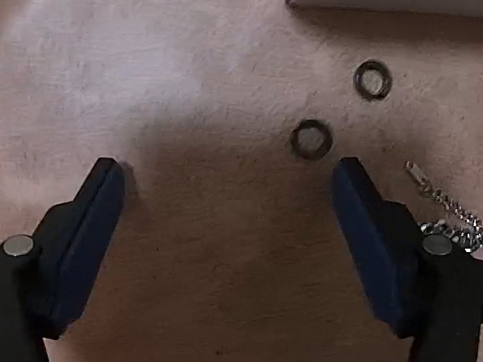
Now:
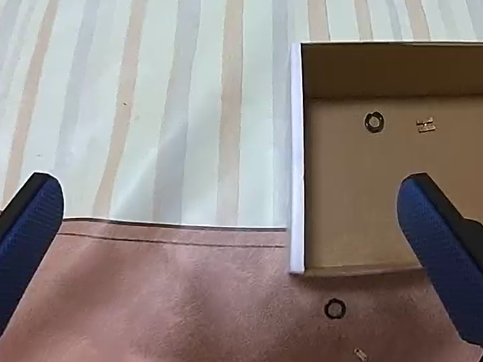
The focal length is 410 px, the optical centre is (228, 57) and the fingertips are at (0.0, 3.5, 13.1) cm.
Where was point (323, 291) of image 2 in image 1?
[350, 45]
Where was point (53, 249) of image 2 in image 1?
out of view
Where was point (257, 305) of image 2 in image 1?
[235, 67]
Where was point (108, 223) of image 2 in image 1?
out of view
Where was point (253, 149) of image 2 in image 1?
out of view
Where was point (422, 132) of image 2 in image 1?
out of view
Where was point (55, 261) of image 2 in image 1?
out of view
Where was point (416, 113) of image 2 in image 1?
out of view
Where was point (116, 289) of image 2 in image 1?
out of view
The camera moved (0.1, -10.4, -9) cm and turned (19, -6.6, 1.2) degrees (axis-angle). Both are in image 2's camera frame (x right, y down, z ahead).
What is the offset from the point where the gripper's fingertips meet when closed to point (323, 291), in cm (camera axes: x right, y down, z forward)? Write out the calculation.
Same point in image 1: (350, 45)
Lens distortion: too large to triangulate
Depth ≈ 21.5 cm
Right of the camera ≈ 5.8 cm
Down from the camera ≈ 14.3 cm
From the fingertips = (right, down, depth) - fingertips = (5.8, 14.3, 21.5) - (0.0, 3.5, 13.1) = (5.8, 10.8, 8.4) cm
Between the fingers? no
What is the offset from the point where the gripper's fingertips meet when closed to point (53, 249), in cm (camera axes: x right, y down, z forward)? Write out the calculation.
Same point in image 1: out of view, so can't triangulate
Depth ≈ 23.1 cm
Right of the camera ≈ -11.5 cm
Down from the camera ≈ 12.6 cm
From the fingertips = (right, down, depth) - fingertips = (-11.5, 12.6, 23.1) - (0.0, 3.5, 13.1) = (-11.5, 9.1, 10.0) cm
Between the fingers? no
